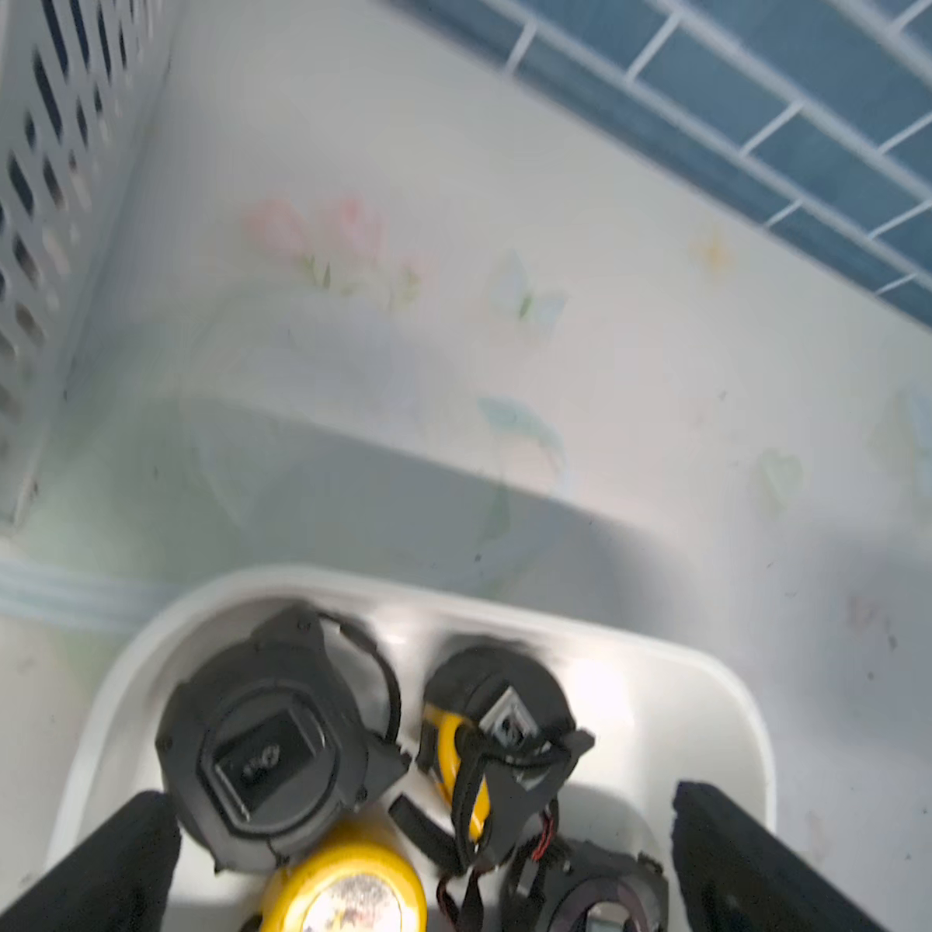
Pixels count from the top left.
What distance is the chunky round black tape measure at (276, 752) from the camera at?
16.8 centimetres
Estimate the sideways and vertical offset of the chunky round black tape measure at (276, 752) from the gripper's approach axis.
4.7 centimetres to the left; 5.6 centimetres down
